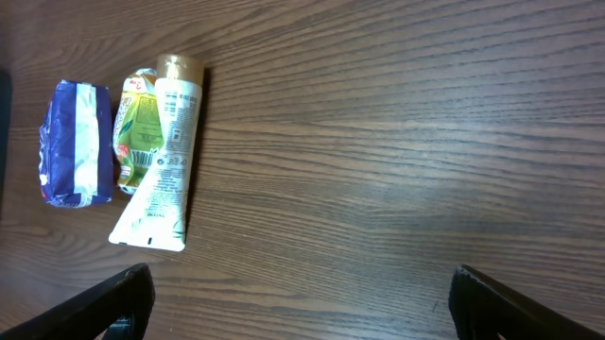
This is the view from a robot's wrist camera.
1. Give the distance from the end effector fingertips to the gold cap at (181, 67).
approx. 28.2 cm
